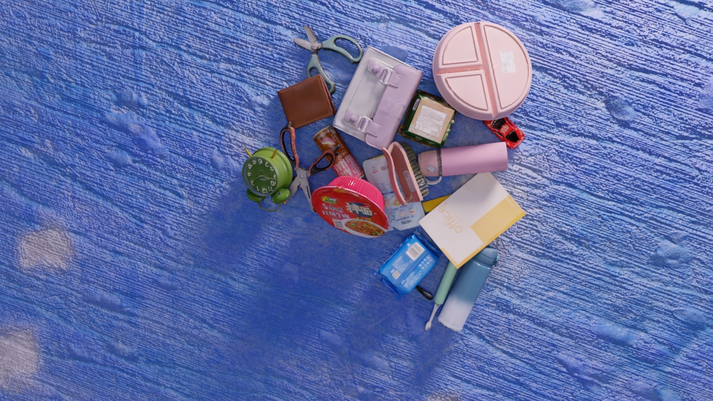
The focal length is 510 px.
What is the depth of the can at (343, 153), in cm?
121.0
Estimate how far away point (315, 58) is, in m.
1.188
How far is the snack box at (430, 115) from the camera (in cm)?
115.2
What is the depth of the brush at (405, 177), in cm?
116.3
